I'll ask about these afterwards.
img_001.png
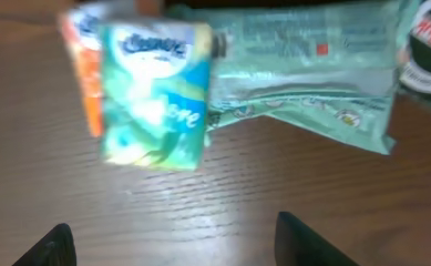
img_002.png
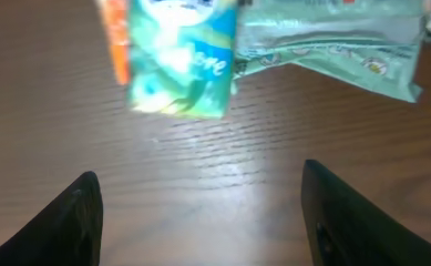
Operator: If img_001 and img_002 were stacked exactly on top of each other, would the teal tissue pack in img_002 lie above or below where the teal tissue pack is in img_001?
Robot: Above.
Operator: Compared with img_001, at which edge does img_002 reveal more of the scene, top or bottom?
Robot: Bottom.
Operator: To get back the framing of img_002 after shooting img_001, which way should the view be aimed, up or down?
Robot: Down.
